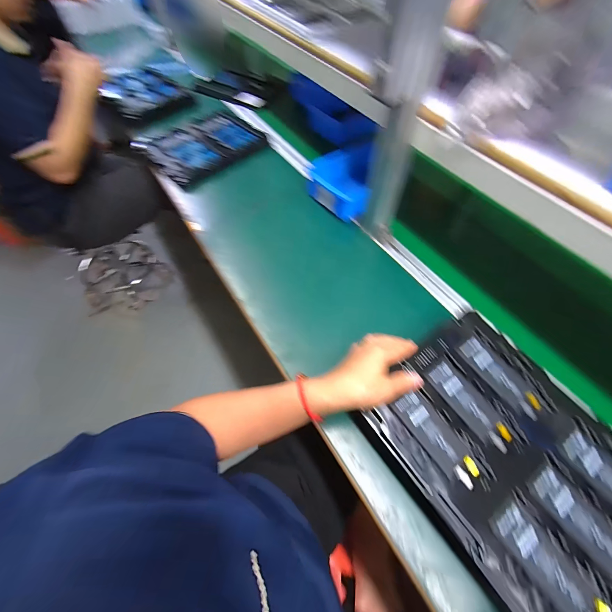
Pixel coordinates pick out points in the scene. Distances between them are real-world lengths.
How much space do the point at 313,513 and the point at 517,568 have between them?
0.287 metres

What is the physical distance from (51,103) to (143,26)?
2.249ft

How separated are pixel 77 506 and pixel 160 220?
3.859 feet

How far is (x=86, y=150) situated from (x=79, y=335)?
815 mm

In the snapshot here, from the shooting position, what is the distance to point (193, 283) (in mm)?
1389

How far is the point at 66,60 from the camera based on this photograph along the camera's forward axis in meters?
0.729

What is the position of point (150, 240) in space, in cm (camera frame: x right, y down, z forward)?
(-71.3, -30.0, 129.1)

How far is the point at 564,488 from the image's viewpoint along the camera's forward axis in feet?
1.014

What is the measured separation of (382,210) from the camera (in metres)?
0.530

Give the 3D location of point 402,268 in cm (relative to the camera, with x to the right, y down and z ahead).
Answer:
(18.5, -7.2, 53.7)

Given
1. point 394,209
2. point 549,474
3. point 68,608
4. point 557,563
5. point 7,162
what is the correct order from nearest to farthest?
point 68,608 → point 557,563 → point 549,474 → point 394,209 → point 7,162

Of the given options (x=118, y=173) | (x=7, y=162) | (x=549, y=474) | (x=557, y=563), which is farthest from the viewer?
(x=118, y=173)

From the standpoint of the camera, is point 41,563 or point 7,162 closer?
point 41,563

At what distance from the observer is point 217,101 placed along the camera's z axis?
840mm

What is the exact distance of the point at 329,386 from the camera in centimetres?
33.0

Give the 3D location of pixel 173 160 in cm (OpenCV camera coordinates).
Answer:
(-32.0, -35.0, 68.0)

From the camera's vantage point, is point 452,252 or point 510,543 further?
point 452,252

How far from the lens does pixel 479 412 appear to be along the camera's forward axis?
0.348 m

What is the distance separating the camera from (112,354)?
1.339 m

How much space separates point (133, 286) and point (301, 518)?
126.3 cm

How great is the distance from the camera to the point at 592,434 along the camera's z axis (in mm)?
336

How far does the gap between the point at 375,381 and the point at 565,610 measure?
260mm

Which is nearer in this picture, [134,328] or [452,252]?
[452,252]
